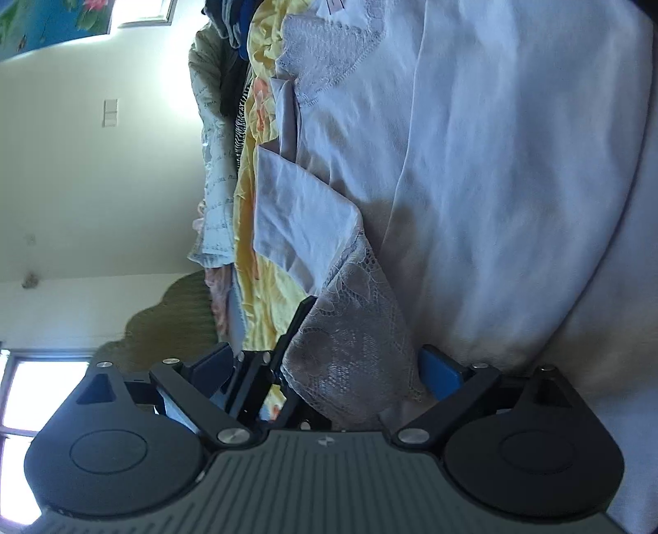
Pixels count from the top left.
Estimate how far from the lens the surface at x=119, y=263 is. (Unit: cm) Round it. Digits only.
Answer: 186
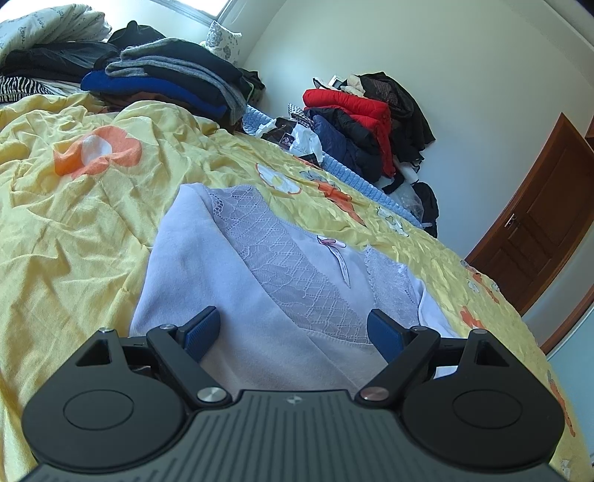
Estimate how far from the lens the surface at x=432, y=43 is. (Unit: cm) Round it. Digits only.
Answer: 159
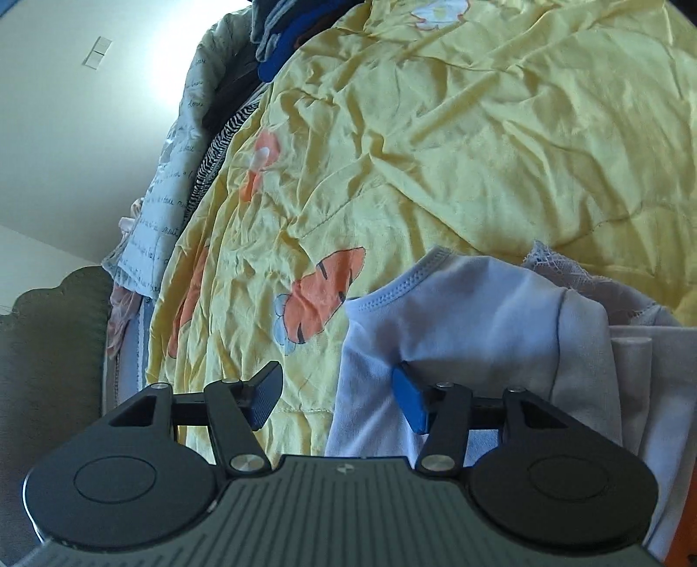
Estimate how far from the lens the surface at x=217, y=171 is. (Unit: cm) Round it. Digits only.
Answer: 59
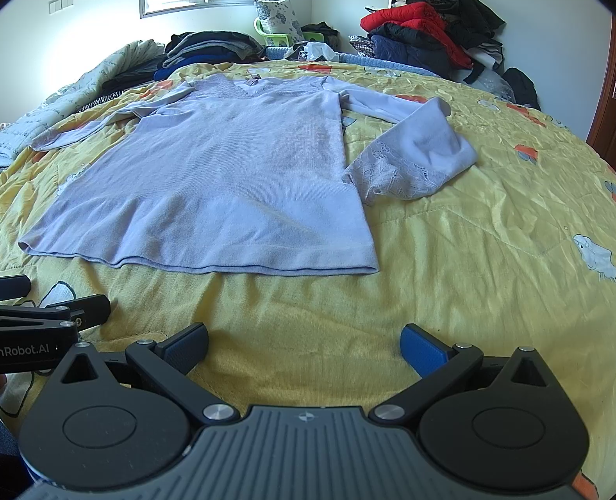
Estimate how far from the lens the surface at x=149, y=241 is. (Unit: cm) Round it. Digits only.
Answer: 18
